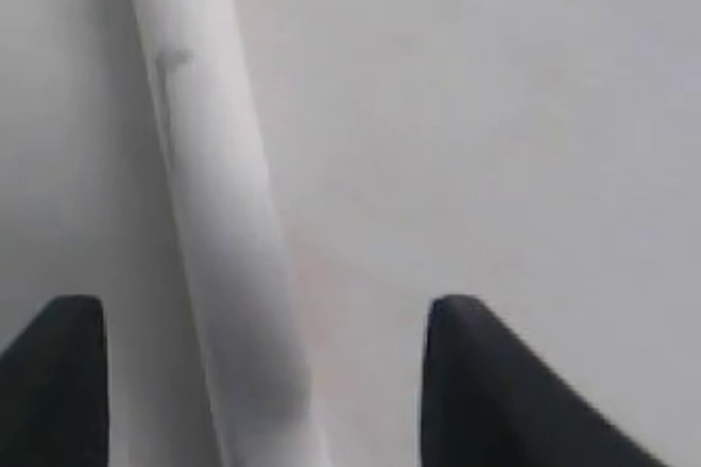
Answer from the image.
What is the fingertip distance to the tray-side drumstick at (203, 148)?
Answer: 4.1 centimetres
